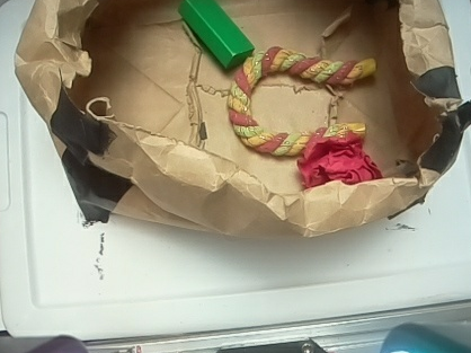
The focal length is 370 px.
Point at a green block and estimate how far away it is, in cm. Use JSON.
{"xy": [215, 29], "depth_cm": 27.6}
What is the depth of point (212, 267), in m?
0.270
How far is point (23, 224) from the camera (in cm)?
28.0
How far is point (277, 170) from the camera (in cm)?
28.2
